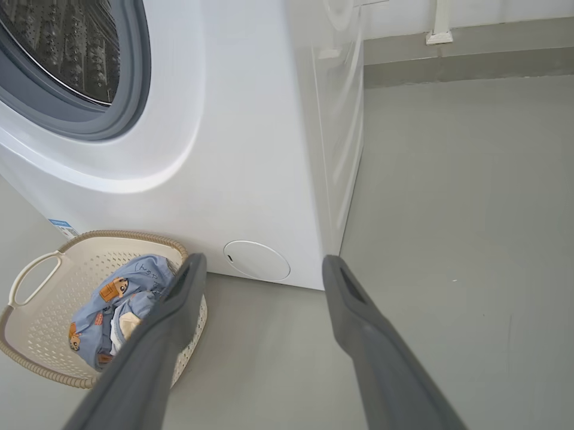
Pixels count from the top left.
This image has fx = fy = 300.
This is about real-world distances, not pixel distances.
* **the point at (385, 260) ↔ the point at (409, 309) distance:** 3.5 inches
* **pixel of the small white bracket:** (437, 36)
